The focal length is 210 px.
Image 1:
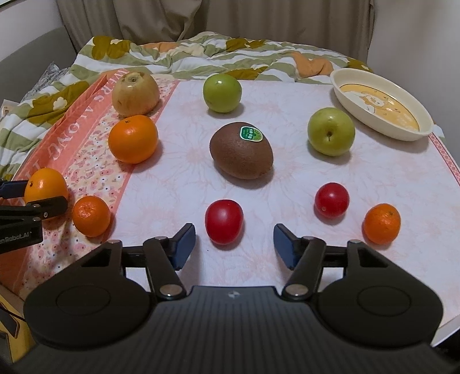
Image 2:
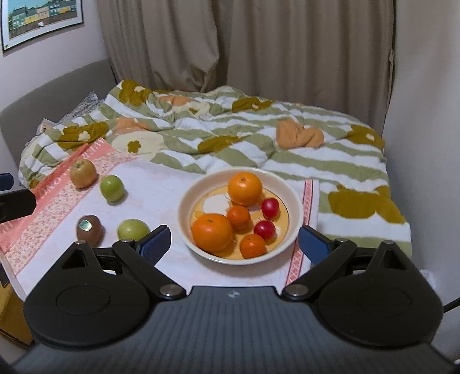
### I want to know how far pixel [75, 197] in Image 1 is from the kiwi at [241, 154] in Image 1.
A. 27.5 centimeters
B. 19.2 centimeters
B

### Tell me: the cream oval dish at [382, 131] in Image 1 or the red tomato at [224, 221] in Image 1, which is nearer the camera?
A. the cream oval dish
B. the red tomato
B

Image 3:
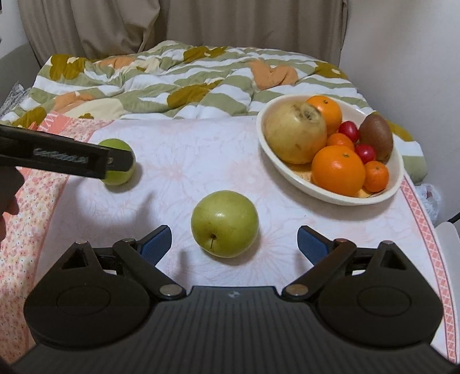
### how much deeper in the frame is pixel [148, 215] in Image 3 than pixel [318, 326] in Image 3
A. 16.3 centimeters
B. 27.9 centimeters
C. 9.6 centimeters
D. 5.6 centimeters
A

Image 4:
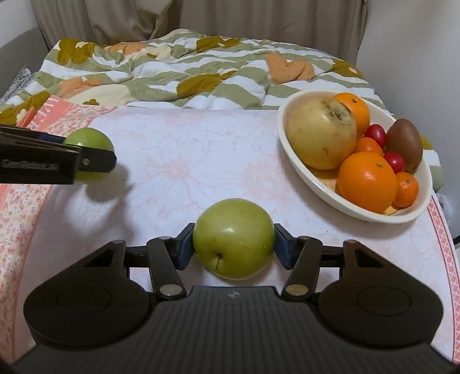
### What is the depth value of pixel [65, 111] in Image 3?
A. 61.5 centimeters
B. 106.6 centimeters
A

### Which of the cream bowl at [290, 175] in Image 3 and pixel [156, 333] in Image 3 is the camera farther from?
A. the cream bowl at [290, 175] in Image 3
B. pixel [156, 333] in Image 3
A

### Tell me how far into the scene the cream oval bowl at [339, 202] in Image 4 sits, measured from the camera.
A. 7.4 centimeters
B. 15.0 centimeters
B

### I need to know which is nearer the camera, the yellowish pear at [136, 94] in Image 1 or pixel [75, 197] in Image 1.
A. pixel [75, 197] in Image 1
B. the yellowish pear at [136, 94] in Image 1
A

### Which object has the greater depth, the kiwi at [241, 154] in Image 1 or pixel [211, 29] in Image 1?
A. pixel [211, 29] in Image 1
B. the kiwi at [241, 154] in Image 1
A

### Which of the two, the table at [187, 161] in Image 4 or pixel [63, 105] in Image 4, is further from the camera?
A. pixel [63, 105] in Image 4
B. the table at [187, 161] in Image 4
A

